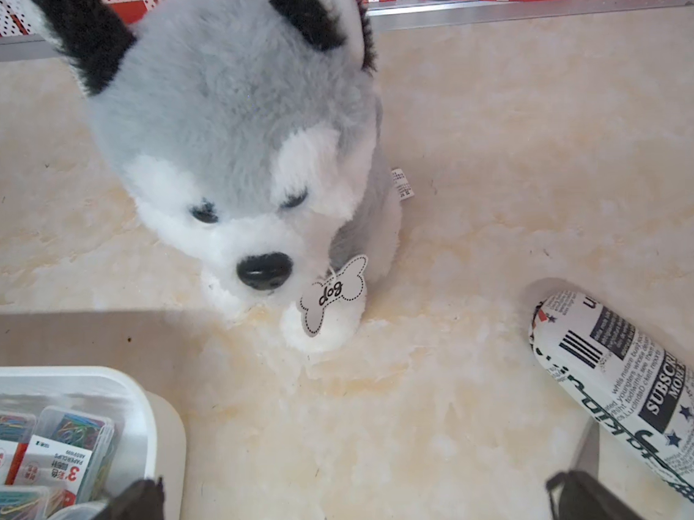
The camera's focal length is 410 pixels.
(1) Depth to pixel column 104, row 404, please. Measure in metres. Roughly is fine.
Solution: Somewhere near 0.31 m.
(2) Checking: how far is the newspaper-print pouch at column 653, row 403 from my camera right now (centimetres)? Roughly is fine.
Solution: 24 cm.
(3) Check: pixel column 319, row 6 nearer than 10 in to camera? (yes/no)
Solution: yes
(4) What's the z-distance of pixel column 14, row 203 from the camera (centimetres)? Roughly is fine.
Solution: Its depth is about 40 cm.
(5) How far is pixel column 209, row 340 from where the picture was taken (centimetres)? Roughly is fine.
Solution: It's 33 cm away.
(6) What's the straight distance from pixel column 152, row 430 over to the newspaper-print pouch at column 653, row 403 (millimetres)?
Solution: 308 mm
